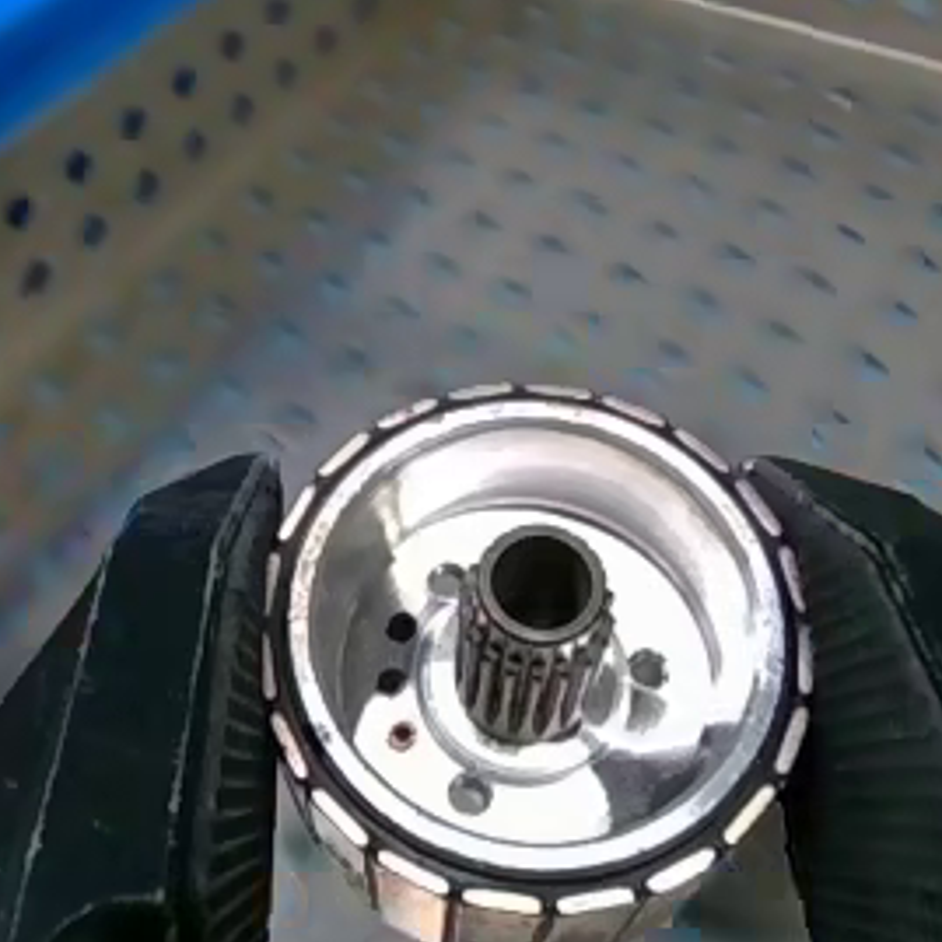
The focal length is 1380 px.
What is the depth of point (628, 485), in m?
0.092
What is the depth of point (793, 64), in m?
0.294
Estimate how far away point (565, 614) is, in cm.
8.6
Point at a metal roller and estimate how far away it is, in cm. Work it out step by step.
Position in the image: (534, 681)
Opposite edges: (274, 653), (804, 697)
Apparent size = √((804 − 274)² + (697 − 653)²) = 532 px
True size ≈ 3.1 cm
Distance = focal length × true size ÷ apparent size = 1380 × 3.1 ÷ 532 = 8.0 cm
